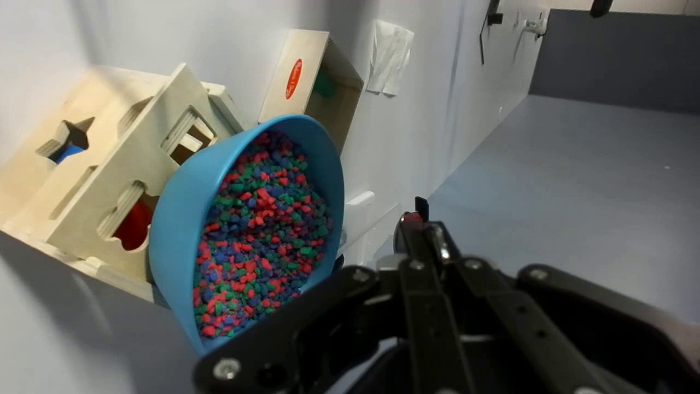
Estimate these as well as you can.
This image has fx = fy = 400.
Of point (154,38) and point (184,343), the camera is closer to point (154,38).
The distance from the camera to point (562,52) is 3357mm.
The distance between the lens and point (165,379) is 466mm.
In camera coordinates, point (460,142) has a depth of 1615mm.
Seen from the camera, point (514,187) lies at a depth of 1568mm.
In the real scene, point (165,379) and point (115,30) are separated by 374mm, point to point.
